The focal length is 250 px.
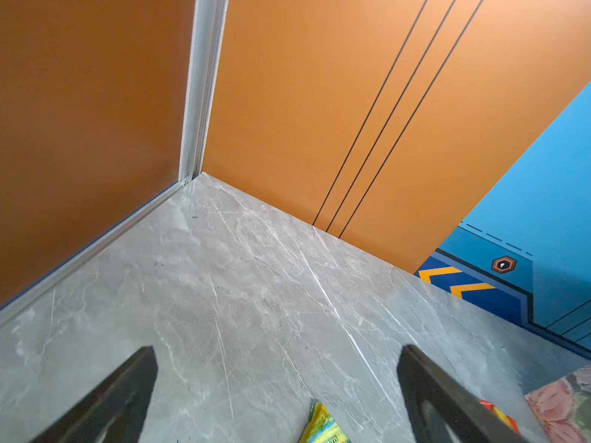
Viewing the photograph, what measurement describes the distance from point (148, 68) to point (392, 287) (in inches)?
23.79

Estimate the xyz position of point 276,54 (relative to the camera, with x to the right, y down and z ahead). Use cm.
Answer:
(-3.8, -30.0, 47.9)

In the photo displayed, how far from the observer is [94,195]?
36.1 centimetres

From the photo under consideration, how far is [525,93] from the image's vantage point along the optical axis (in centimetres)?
44.1

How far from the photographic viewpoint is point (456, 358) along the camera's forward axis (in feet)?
1.62

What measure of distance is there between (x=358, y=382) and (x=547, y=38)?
1.826 ft

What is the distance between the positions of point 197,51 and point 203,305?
0.44 metres

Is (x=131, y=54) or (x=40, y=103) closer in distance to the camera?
(x=40, y=103)

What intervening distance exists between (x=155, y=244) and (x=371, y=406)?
403mm

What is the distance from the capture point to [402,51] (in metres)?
0.44

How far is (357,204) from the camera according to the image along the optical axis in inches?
23.69

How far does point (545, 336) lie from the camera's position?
25.82 inches

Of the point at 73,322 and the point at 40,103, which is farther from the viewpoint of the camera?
the point at 73,322

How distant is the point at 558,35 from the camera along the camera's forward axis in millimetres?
399

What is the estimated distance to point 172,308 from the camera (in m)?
0.35

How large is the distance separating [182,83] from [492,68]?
1.784ft

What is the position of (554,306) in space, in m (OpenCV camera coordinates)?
(0.590, 0.180, 0.624)

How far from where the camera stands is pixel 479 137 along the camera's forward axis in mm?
484

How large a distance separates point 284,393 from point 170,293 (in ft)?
0.67

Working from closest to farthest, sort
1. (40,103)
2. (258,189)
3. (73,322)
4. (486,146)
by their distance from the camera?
(40,103), (73,322), (486,146), (258,189)

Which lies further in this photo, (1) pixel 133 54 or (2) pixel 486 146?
(2) pixel 486 146

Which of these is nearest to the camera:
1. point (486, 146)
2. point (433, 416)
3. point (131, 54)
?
point (433, 416)

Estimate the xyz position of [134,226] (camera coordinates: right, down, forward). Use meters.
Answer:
(-0.285, 0.008, 0.427)
